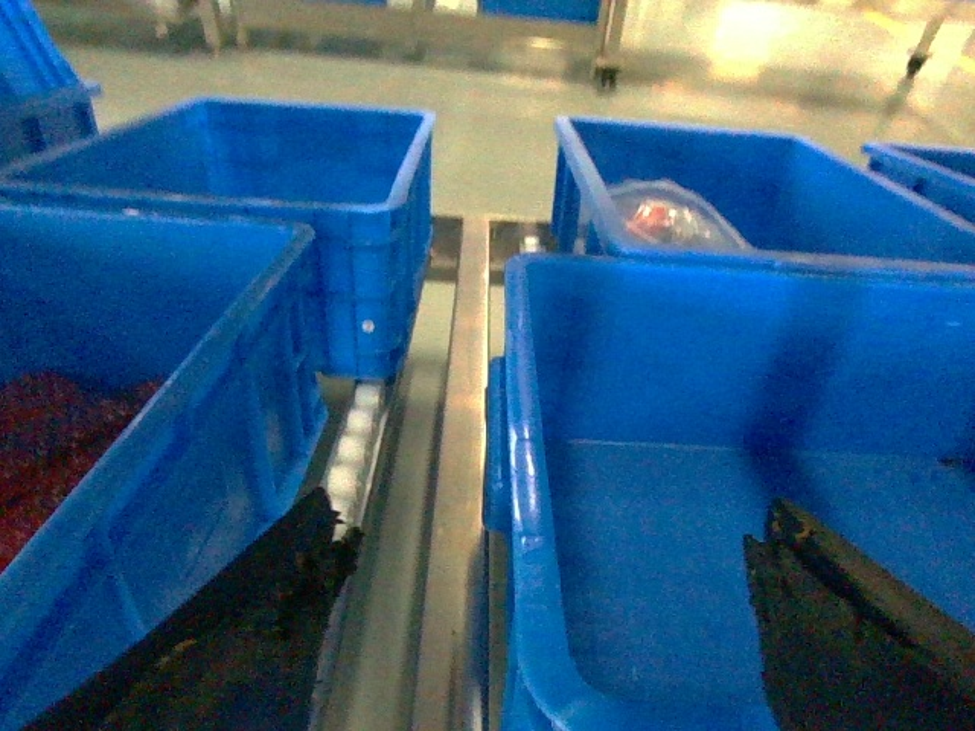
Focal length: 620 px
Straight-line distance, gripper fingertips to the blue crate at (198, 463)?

about 256 mm

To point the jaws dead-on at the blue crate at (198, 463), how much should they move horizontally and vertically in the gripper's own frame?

left by 157 mm, down by 119 mm

